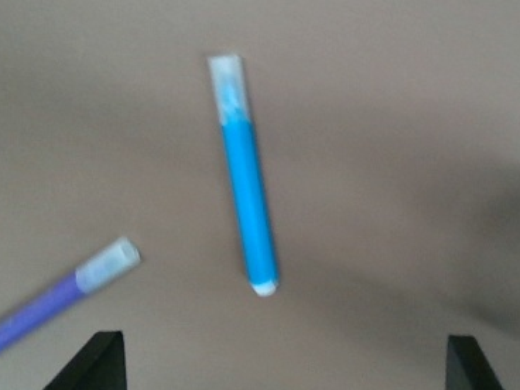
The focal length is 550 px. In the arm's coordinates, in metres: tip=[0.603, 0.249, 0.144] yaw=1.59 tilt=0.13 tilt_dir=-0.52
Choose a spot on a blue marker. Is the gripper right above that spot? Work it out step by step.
Blue marker: at (226, 68)
Going straight down, the gripper lands at: (323, 198)
Offset right in the picture ~ -0.049 m
Offset up in the picture ~ 0.073 m
Picture right, in the arm's axes = (cos(yaw), sin(yaw)) = (cos(1.59), sin(1.59)) = (-0.019, 1.000)
Picture up, in the arm's axes = (-sin(yaw), cos(yaw)) = (-1.000, -0.019)
Move = offset right * picture right + offset up * picture up = -0.049 * (-0.019, 1.000) + 0.073 * (-1.000, -0.019) = (-0.072, -0.050) m
Goal = tip + move = (0.603, 0.249) + (-0.072, -0.050) = (0.531, 0.199) m
Distance to move = sqrt((-0.072)**2 + (-0.050)**2) = 0.088 m
Lined up (within 0.02 m)? 0.088 >= 0.02, so no
